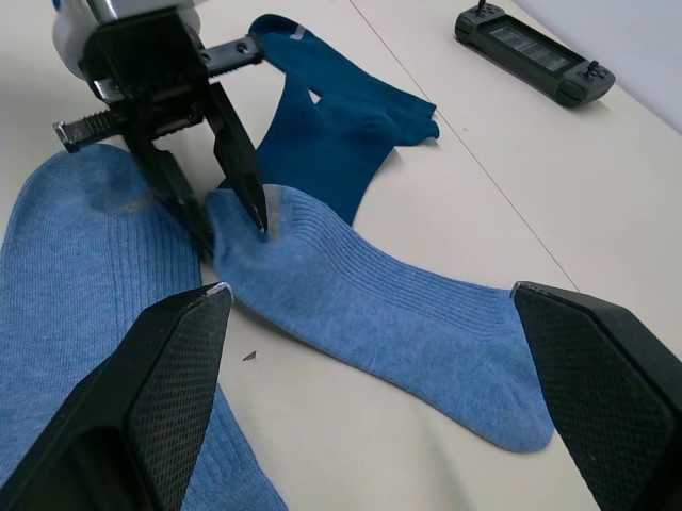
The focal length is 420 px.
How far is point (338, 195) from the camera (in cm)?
27.6
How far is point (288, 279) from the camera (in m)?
0.210
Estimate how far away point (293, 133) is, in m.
0.303
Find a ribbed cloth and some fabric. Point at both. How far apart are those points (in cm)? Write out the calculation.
Ribbed cloth: at (443, 338), depth ≈ 22.5 cm
Fabric: at (325, 149), depth ≈ 30.4 cm
Offset in the image plane ≈ 13.8 cm
Depth offset = 30.4 - 22.5 = 7.9 cm
Distance = sqrt(offset in the image plane^2 + depth offset^2) = sqrt(13.8^2 + 7.9^2) = 15.9 cm
